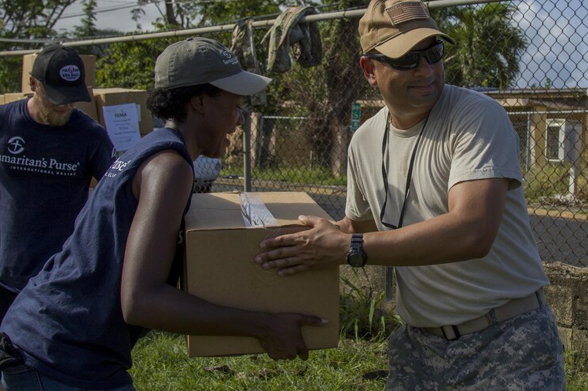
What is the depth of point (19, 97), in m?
5.383
